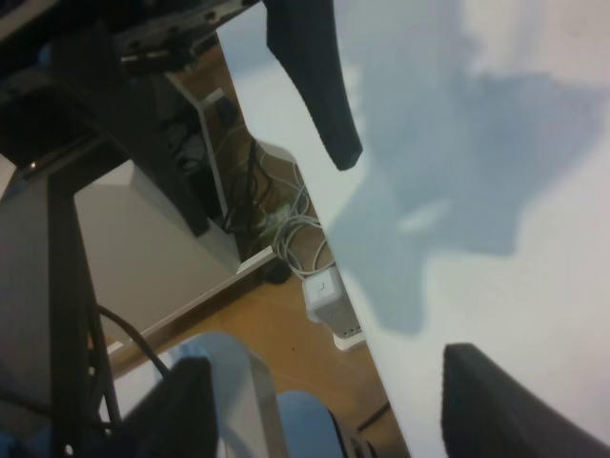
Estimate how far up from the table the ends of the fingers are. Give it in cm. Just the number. 11.7
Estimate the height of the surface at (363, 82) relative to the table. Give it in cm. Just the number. 0.0
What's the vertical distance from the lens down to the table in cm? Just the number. 21.7
